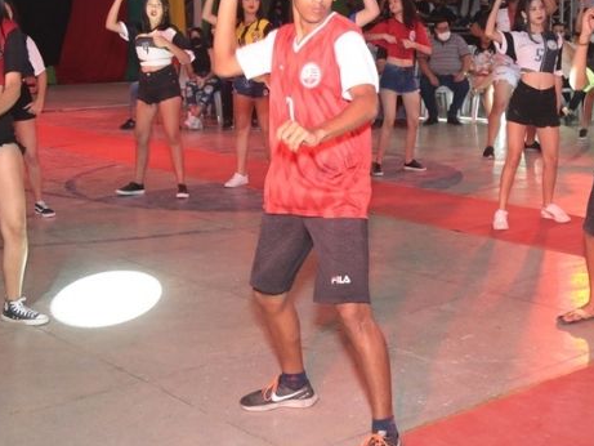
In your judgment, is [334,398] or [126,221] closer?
[334,398]

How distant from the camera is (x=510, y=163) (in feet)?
27.0

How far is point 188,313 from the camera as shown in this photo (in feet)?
20.7

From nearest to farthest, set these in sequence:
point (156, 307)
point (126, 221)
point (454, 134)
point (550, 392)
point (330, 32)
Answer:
point (330, 32) → point (550, 392) → point (156, 307) → point (126, 221) → point (454, 134)

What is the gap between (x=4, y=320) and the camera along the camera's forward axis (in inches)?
248

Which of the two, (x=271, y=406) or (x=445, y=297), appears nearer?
(x=271, y=406)

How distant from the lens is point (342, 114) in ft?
13.0

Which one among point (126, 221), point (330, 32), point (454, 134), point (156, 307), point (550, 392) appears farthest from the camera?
point (454, 134)

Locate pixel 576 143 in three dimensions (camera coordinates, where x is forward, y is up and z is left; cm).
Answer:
(1321, 97, -343)

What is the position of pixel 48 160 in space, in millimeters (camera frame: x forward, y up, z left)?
(12864, 714, 2752)

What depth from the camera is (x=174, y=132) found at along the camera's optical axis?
9.96 meters

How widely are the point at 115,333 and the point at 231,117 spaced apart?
10038mm

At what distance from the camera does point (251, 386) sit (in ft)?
16.7

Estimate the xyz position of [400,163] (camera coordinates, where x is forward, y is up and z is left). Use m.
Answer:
(11.82, 0.65, -1.12)

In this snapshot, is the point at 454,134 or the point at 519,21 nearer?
the point at 519,21

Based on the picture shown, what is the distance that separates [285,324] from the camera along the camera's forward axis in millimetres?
4567

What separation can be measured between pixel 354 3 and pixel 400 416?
2114cm

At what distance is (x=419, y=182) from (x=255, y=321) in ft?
16.1

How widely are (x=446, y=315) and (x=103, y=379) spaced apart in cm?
192

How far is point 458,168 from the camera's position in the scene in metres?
11.6

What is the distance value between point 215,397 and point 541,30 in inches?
190

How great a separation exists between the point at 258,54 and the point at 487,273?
3325 millimetres

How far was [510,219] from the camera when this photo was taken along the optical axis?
8.73m
